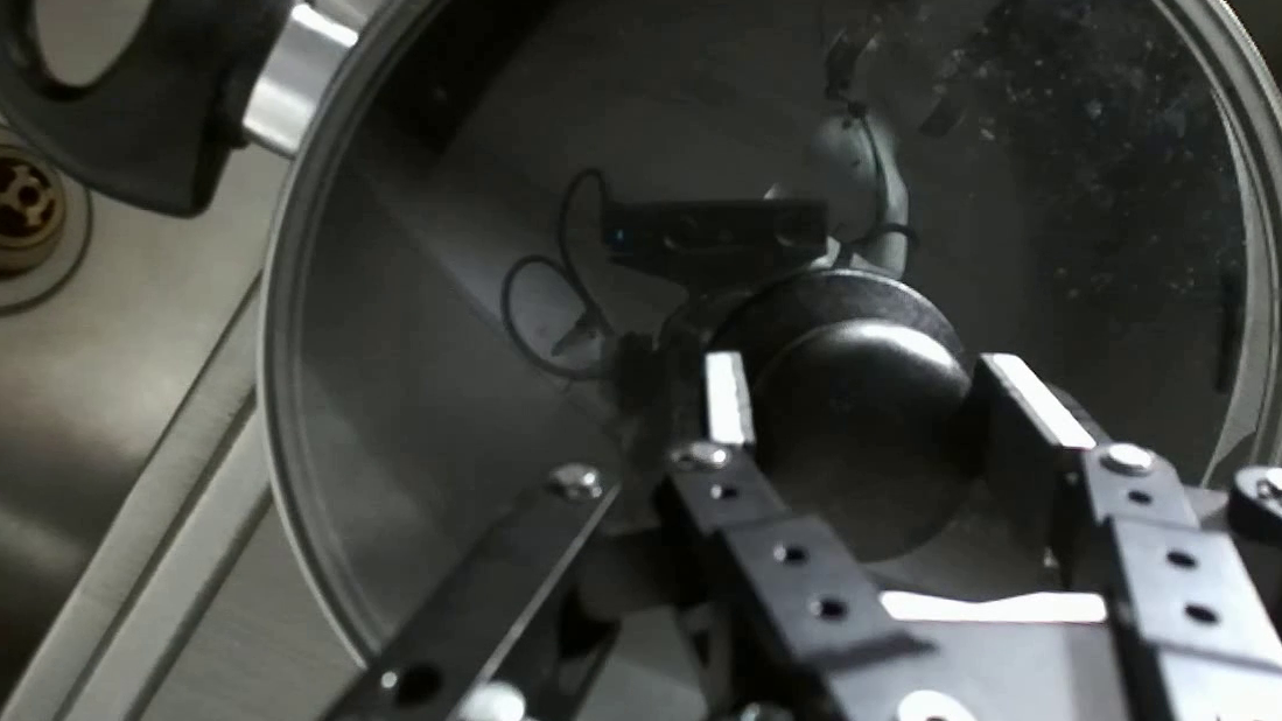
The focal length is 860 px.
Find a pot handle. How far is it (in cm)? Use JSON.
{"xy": [141, 130], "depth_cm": 18.8}
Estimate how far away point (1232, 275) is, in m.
0.22
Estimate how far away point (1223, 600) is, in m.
0.09
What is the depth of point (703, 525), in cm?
10.9
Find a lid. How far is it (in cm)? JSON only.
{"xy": [939, 71], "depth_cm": 20.5}
